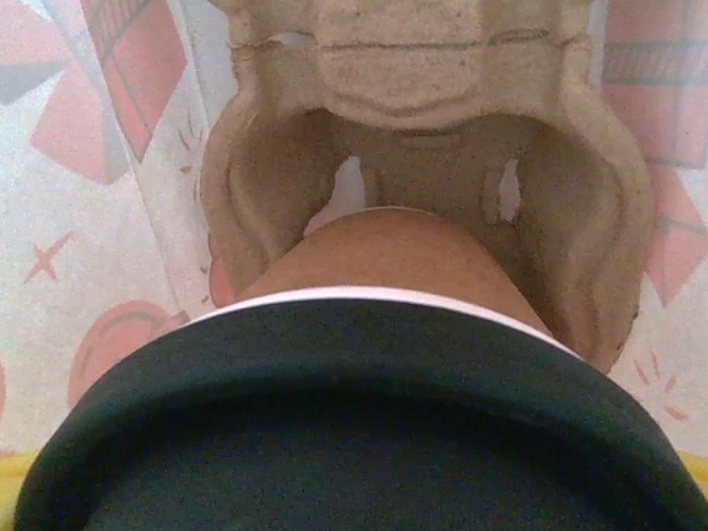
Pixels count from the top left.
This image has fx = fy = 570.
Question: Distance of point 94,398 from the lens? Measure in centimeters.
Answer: 6.6 centimeters.

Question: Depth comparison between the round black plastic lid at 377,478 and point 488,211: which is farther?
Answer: Point 488,211.

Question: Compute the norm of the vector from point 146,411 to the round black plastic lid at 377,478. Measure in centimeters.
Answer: 2.7 centimeters.

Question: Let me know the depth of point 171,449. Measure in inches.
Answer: 2.5 inches.

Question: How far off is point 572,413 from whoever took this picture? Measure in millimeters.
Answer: 60 millimeters.

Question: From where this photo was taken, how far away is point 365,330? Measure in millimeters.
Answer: 64 millimeters.

